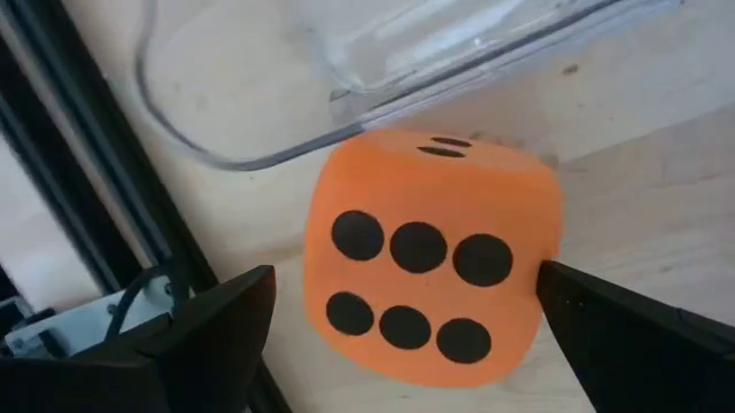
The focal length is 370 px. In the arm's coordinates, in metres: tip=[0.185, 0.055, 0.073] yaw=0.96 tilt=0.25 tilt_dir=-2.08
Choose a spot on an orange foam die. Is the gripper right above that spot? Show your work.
Orange foam die: pixel (431, 270)
Going straight down, the gripper lands at: (404, 275)
Error right in the image ≈ 0.007 m
Error up in the image ≈ 0.002 m
Image right, in the arm's axes = (cos(yaw), sin(yaw)) = (cos(0.96), sin(0.96)) = (0.574, 0.819)
Image up, in the arm's axes = (-sin(yaw), cos(yaw)) = (-0.819, 0.574)
Move = error right · image right + error up · image up = 0.007 · (0.574, 0.819) + 0.002 · (-0.819, 0.574) = (0.002, 0.007) m
Goal = tip + move = (0.185, 0.055) + (0.002, 0.007) = (0.187, 0.062) m
Length of the move = √(0.002² + 0.007²) = 0.007 m
Lined up (within 0.02 m)? 0.007 < 0.02, so yes
